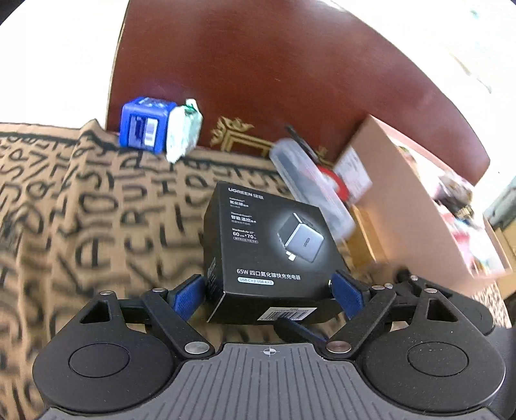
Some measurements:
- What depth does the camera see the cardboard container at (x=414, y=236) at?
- 0.226 metres from the camera.
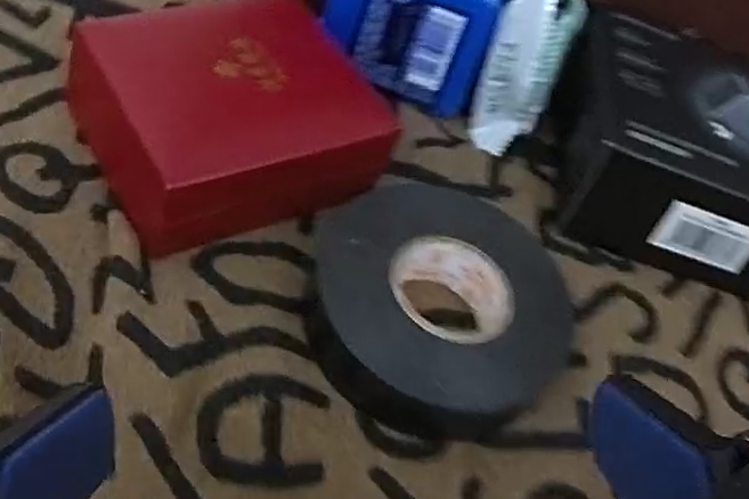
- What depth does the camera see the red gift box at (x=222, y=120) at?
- 0.236 metres from the camera.
